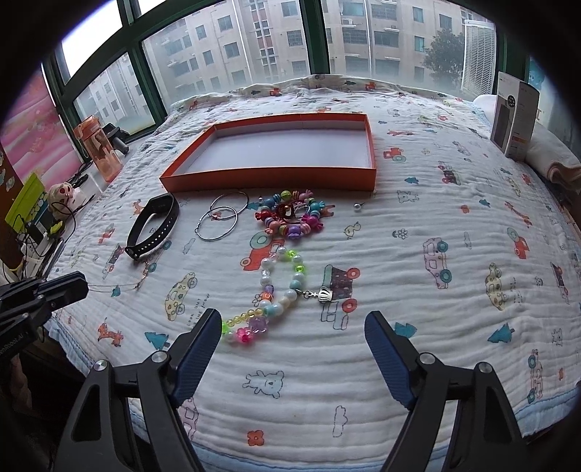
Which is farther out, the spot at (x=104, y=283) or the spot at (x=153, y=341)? spot at (x=104, y=283)
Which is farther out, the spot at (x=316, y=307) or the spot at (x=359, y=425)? spot at (x=316, y=307)
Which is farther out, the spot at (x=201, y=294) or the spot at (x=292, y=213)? spot at (x=292, y=213)
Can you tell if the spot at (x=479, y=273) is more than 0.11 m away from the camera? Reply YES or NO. YES.
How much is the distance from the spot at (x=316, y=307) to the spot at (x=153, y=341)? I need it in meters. 0.147
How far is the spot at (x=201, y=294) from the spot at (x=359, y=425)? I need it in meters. 0.165
